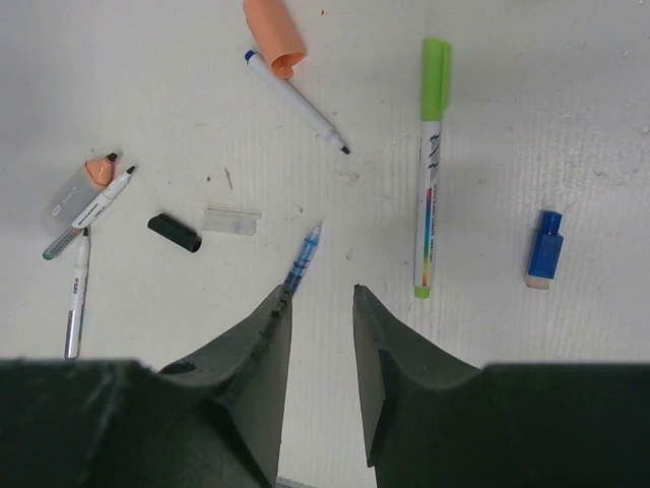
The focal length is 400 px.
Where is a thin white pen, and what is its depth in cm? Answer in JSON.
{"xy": [256, 61], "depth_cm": 23.6}
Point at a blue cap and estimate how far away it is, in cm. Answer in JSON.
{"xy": [546, 244], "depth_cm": 19.9}
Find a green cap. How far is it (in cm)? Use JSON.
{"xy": [437, 51], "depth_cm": 20.0}
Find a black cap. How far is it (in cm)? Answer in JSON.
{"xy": [164, 224], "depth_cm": 28.8}
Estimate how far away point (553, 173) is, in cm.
20.2
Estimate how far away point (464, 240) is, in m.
0.22
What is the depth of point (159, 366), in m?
0.33
